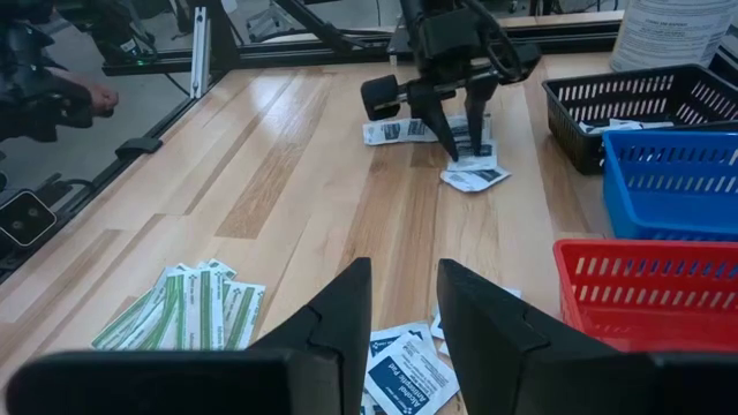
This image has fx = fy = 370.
Please identify which of point column 212, row 170 and point column 332, row 39 is nearest the camera. Format: JSON
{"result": "point column 212, row 170"}
How far into the scene is point column 240, row 153, counting from the camera in millimeters? Format: JSON
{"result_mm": 468}
From the camera's point of view, is point column 517, row 359 more than 90 millimetres away? Format: JSON
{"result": false}
Answer this for the image: point column 706, row 143 closer to the camera than point column 112, row 218? Format: JSON
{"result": true}
In this picture, how far from the camera is point column 341, row 84 in millimeters? Format: JSON
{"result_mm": 580}
